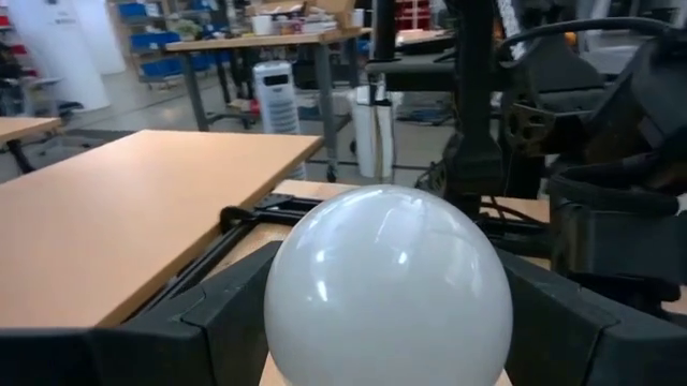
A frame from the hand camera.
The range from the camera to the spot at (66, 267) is 23 inches.
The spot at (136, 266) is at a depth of 22 inches.
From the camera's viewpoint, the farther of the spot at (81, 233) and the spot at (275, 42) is the spot at (275, 42).
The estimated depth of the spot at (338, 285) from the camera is 3 inches.
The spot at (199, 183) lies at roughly 32 inches from the camera.
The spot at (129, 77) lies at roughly 202 inches from the camera.
